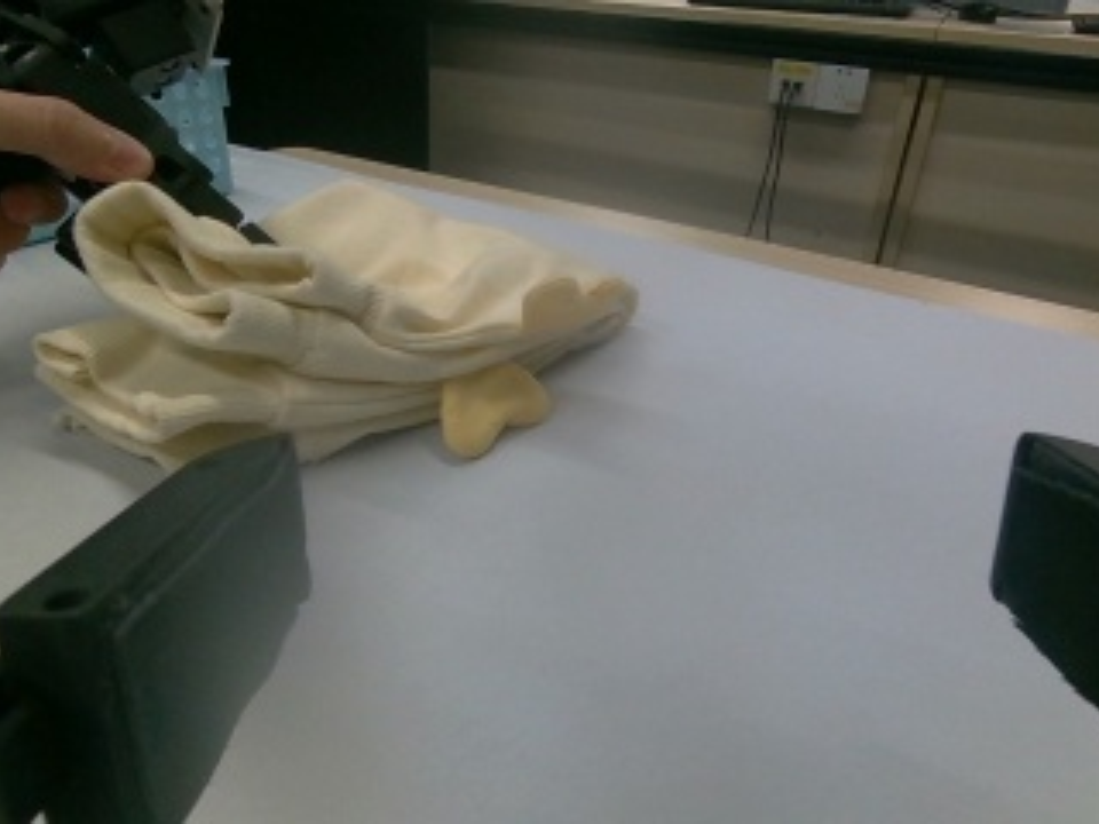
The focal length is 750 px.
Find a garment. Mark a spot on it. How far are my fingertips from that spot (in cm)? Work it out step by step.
Where the fingertips would meet: at (641, 454), depth ≈ 11.2 cm
Garment: at (352, 324), depth ≈ 23.3 cm
Ahead = object depth - fingertip depth = 23.3 - 11.2 = 12.1 cm
Right of the fingertips ≈ -8.1 cm
Down from the fingertips ≈ -3.4 cm
Total distance = √(ahead² + right² + down²) = √(12.1² + (-8.1)² + (-3.4)²) = 15.0 cm
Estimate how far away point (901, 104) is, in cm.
130.9
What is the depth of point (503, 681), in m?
0.179
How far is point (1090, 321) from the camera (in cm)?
42.2
